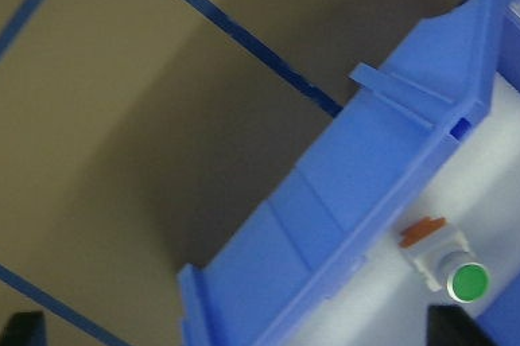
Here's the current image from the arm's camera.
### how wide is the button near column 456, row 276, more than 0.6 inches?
Yes

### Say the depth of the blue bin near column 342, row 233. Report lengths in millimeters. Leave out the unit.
323

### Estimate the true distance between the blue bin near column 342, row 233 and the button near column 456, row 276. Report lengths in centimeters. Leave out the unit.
14.7

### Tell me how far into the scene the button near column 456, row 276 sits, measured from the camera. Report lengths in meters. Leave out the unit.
0.418

